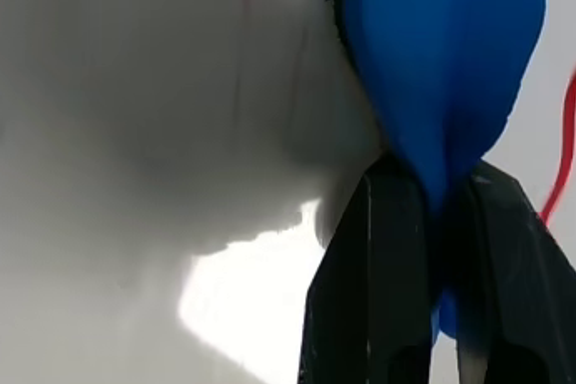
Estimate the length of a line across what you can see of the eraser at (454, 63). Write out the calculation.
Physical size ~ 3.3 cm
Opposite edges: (369, 101), (543, 24)
Size in pixels = sqrt((543 - 369)**2 + (101 - 24)**2) = 190 px
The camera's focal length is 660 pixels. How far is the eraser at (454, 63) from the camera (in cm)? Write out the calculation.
Depth = focal length * physical size / size in pixels = 660 * 3.3 / 190 = 11.5 cm
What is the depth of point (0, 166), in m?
0.110
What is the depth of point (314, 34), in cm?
12.2
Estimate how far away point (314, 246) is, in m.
0.137
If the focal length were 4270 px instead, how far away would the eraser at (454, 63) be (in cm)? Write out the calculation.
Depth = focal length * physical size / size in pixels = 4270 * 3.3 / 190 = 74.2 cm
